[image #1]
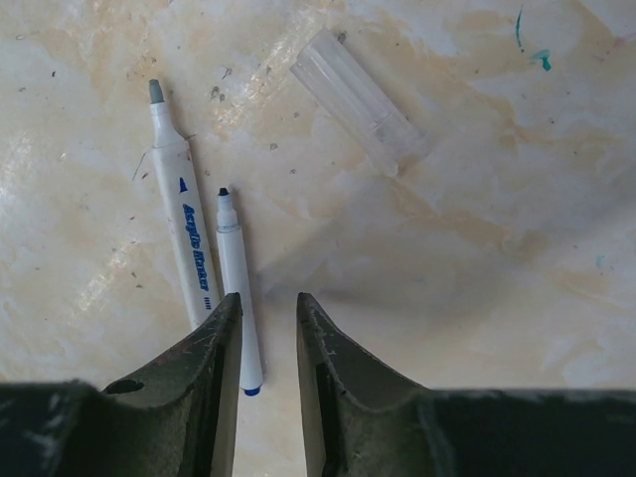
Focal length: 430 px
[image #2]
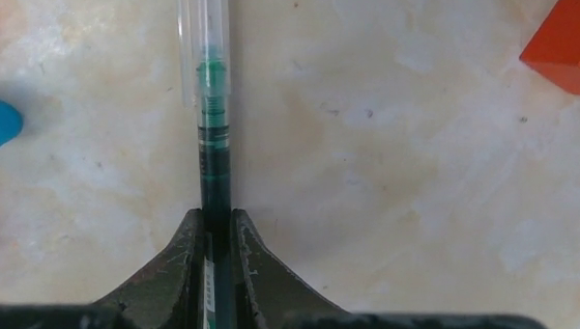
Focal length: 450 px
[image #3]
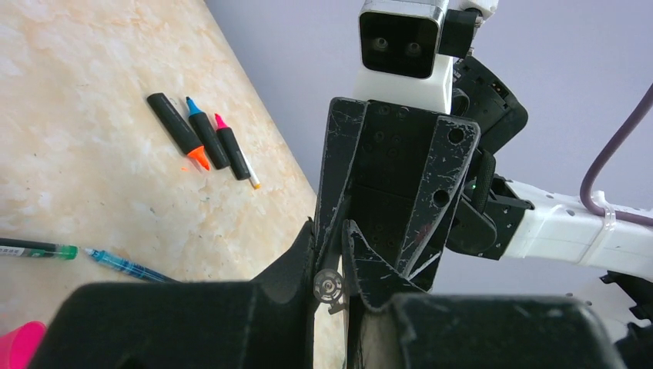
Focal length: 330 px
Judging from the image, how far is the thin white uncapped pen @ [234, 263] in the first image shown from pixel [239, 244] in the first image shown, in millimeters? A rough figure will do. 7 mm
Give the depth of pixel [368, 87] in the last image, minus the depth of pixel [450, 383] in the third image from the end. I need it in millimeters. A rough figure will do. 29 mm
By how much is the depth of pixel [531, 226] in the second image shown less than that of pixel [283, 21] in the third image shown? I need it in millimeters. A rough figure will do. 484 mm
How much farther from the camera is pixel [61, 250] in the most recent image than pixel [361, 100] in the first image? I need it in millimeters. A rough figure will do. 88 mm
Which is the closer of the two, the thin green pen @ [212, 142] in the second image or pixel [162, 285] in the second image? pixel [162, 285] in the second image
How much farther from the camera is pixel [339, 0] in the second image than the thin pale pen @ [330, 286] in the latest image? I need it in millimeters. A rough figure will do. 23 mm
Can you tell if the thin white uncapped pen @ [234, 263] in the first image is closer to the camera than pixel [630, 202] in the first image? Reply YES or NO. NO
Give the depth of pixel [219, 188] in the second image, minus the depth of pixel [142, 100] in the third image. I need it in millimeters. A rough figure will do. -218 mm
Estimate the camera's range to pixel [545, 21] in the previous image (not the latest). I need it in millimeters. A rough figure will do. 155 mm
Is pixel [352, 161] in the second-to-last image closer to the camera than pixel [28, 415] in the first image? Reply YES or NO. NO
